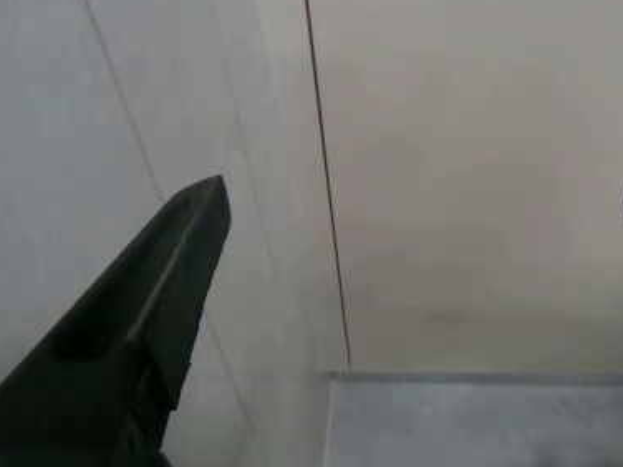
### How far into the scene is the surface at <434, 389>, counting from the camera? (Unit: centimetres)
73.3 centimetres

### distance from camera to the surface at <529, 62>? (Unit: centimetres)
40.9 centimetres

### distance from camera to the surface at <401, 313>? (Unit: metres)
0.650 metres

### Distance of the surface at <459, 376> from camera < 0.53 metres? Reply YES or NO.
NO

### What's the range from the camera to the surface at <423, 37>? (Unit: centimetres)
41.0 centimetres

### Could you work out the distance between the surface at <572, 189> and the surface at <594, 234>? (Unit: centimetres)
6.8 centimetres

